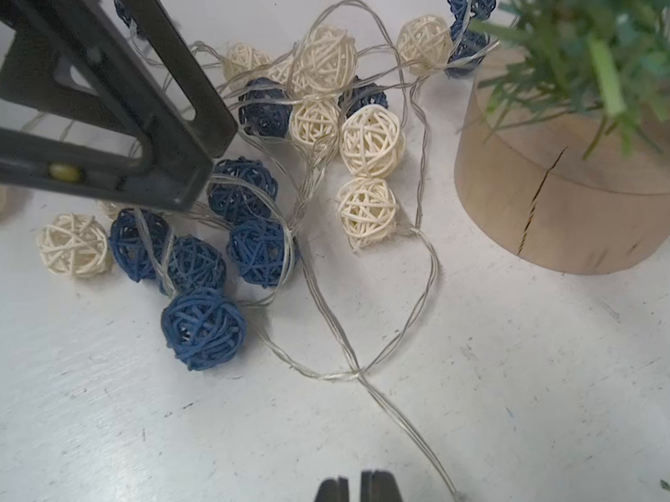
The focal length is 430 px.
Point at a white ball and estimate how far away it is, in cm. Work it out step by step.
Pixel: (372, 143)
Edge pixels: (340, 140), (403, 140)
Apparent size = 403 − 340 = 63 px
Actual size ≈ 3.1 cm
Depth = focal length × actual size ÷ apparent size = 430 × 3.1 ÷ 63 = 21.2 cm
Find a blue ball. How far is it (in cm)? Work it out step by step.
Pixel: (204, 323)
Edge pixels: (167, 342), (240, 312)
Apparent size = √((240 − 167)² + (342 − 312)²) = 79 px
Actual size ≈ 2.9 cm
Depth = focal length × actual size ÷ apparent size = 430 × 2.9 ÷ 79 = 15.8 cm
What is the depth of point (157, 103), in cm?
10.7
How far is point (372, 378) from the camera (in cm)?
17.5
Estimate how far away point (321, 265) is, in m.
0.204
